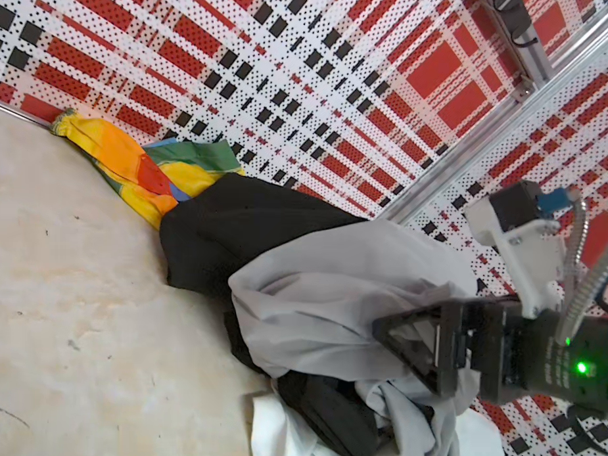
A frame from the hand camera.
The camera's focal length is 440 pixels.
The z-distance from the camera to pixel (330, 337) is 40.2 centimetres.
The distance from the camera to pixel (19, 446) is 23.2 centimetres.
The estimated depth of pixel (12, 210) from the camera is 34.8 centimetres.
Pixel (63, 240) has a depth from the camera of 37.4 centimetres.
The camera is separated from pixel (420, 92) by 80.3 centimetres.
